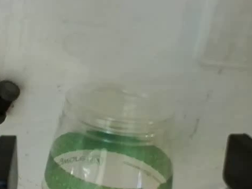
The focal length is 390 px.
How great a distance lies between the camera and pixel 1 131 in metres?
0.228

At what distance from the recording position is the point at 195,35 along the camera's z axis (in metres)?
0.200

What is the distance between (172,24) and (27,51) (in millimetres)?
75

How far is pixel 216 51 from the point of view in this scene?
204 millimetres

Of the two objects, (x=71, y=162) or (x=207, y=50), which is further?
(x=207, y=50)

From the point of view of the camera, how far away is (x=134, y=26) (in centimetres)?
19.7

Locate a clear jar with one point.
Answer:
(108, 171)

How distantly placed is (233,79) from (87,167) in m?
0.088

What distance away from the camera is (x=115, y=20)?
7.66 inches

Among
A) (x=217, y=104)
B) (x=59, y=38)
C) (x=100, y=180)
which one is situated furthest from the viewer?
(x=217, y=104)

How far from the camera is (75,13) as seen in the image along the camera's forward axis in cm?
19.2

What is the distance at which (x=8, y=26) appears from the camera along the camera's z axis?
194 mm

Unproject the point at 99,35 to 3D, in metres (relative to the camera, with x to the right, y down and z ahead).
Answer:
(-0.014, -0.030, 0.198)

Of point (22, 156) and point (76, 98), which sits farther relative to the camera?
point (22, 156)

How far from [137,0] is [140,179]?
84 mm

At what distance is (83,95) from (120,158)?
0.153 feet

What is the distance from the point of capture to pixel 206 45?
203mm

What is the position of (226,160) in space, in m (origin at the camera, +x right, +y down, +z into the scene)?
(0.040, 0.027, 0.169)
